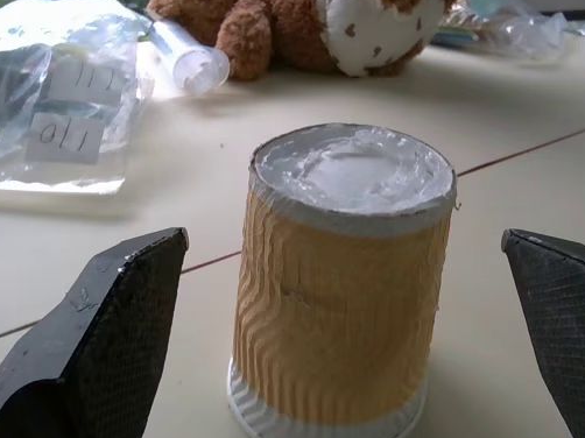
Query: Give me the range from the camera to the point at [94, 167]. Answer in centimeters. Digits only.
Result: 24.6
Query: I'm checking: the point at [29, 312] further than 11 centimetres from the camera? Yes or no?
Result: Yes.
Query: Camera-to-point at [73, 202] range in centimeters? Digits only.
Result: 24.3
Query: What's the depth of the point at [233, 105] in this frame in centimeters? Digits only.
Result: 36.0
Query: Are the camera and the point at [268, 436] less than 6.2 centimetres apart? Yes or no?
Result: No.
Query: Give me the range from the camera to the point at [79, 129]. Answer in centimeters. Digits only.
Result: 25.5
